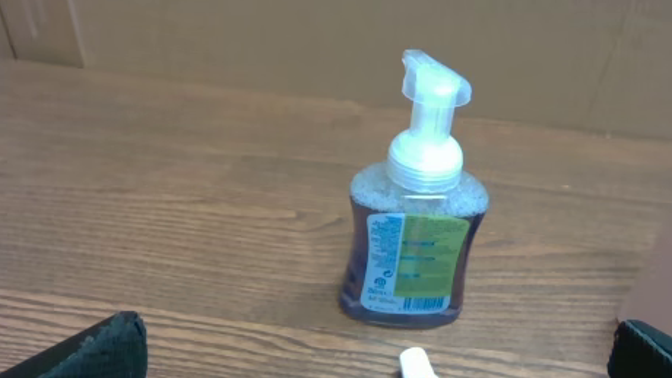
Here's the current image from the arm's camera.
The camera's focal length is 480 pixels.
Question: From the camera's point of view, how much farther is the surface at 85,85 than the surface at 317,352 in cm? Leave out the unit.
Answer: 32.0

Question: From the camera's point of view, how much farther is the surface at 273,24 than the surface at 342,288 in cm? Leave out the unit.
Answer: 23.2

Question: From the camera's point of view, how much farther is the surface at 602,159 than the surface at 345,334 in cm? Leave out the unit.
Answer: 21.5

